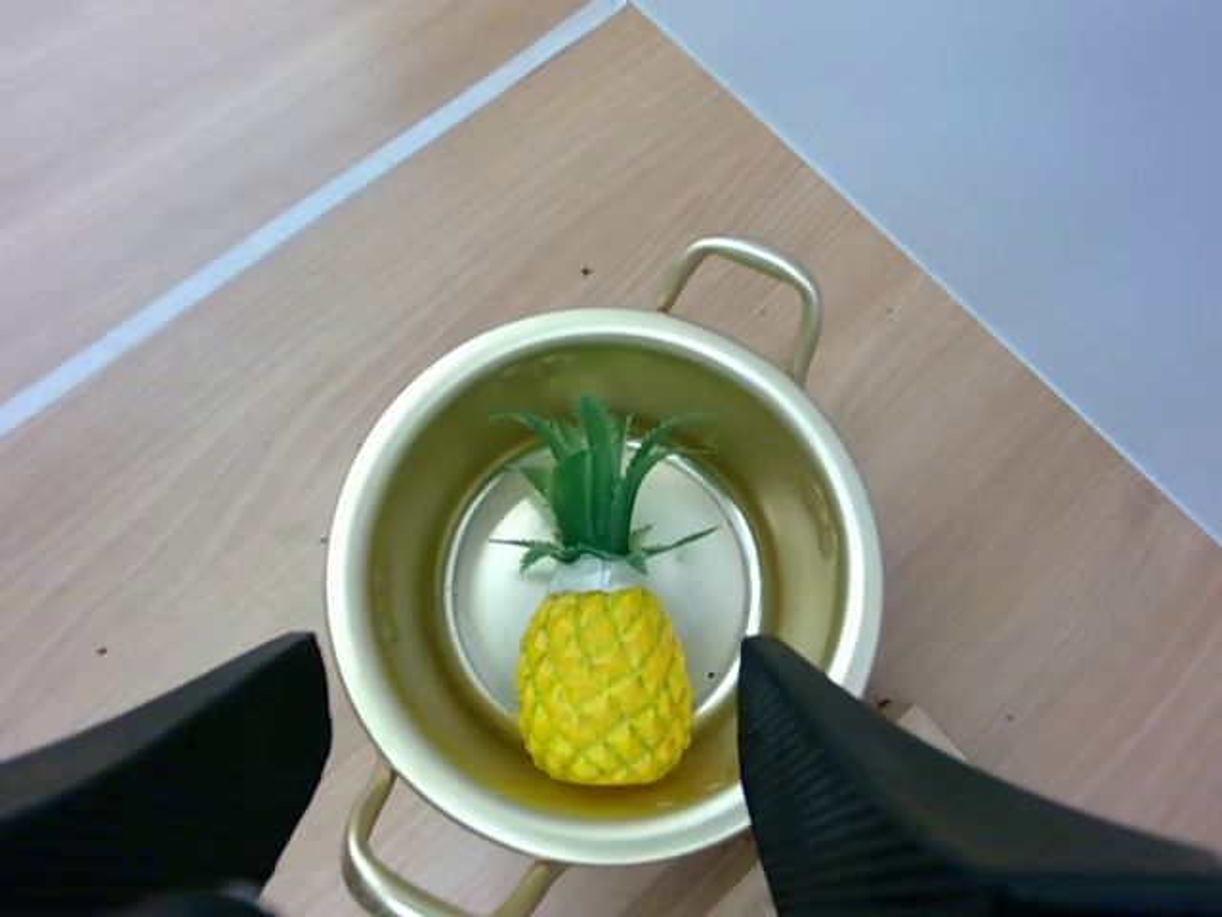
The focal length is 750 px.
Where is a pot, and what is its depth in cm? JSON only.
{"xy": [430, 602], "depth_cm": 26.9}
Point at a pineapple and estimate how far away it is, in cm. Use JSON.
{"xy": [604, 686], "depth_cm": 22.1}
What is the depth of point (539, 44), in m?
0.36
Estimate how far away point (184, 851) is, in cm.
8.0
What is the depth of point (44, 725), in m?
0.27
